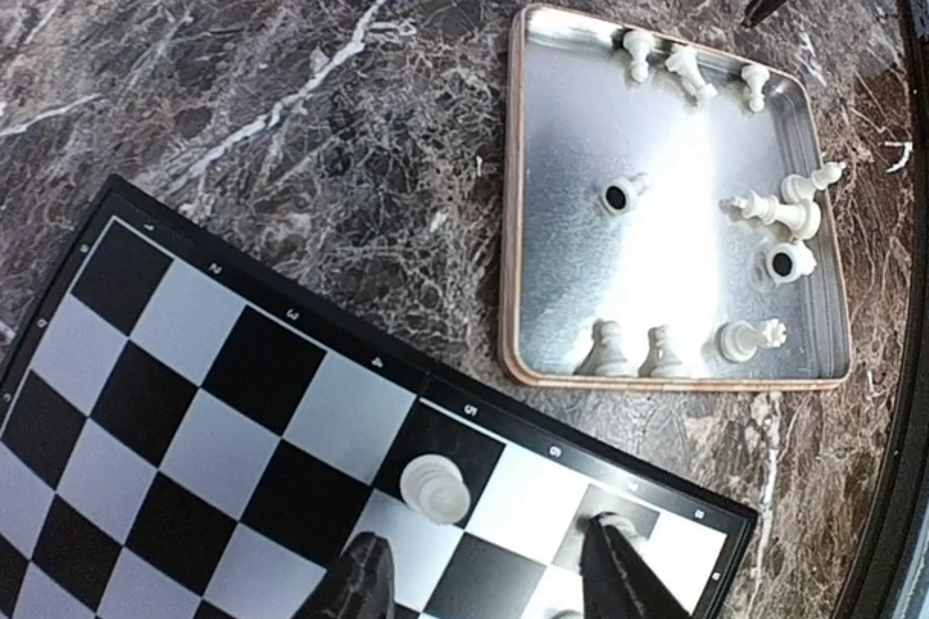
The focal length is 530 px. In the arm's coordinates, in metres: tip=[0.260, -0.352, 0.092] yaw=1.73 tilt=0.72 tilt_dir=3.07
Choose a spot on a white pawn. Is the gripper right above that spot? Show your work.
White pawn: at (680, 63)
Spot straight below the gripper: (449, 509)
Gap right in the picture ≈ 0.112 m
Gap up in the picture ≈ 0.187 m
Picture right, in the arm's axes = (cos(yaw), sin(yaw)) = (cos(1.73), sin(1.73)) = (-0.159, 0.987)
Picture up, in the arm's axes = (-sin(yaw), cos(yaw)) = (-0.987, -0.159)
Move = gap right · picture right + gap up · picture up = 0.112 · (-0.159, 0.987) + 0.187 · (-0.987, -0.159) = (-0.202, 0.081) m
New position = tip + move = (0.260, -0.352) + (-0.202, 0.081) = (0.058, -0.271) m
Length of the move = √((-0.202)² + 0.081²) = 0.218 m
Lined up (within 0.02 m)? 0.218 ≥ 0.02, so no
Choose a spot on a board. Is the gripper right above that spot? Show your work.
Board: at (208, 427)
Spot straight below the gripper: (449, 509)
Gap right in the picture ≈ -0.076 m
Gap up in the picture ≈ 0.022 m
Picture right, in the arm's axes = (cos(yaw), sin(yaw)) = (cos(1.73), sin(1.73)) = (-0.159, 0.987)
Picture up, in the arm's axes = (-sin(yaw), cos(yaw)) = (-0.987, -0.159)
Move = gap right · picture right + gap up · picture up = -0.076 · (-0.159, 0.987) + 0.022 · (-0.987, -0.159) = (-0.010, -0.079) m
New position = tip + move = (0.260, -0.352) + (-0.010, -0.079) = (0.250, -0.431) m
Length of the move = √((-0.010)² + (-0.079)²) = 0.080 m
Lined up (within 0.02 m)? 0.080 ≥ 0.02, so no
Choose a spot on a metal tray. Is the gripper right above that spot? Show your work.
Metal tray: at (677, 262)
Spot straight below the gripper: (449, 509)
Gap right in the picture ≈ 0.098 m
Gap up in the picture ≈ 0.089 m
Picture right, in the arm's axes = (cos(yaw), sin(yaw)) = (cos(1.73), sin(1.73)) = (-0.159, 0.987)
Picture up, in the arm's axes = (-sin(yaw), cos(yaw)) = (-0.987, -0.159)
Move = gap right · picture right + gap up · picture up = 0.098 · (-0.159, 0.987) + 0.089 · (-0.987, -0.159) = (-0.103, 0.083) m
New position = tip + move = (0.260, -0.352) + (-0.103, 0.083) = (0.157, -0.269) m
Length of the move = √((-0.103)² + 0.083²) = 0.132 m
Lined up (within 0.02 m)? 0.132 ≥ 0.02, so no
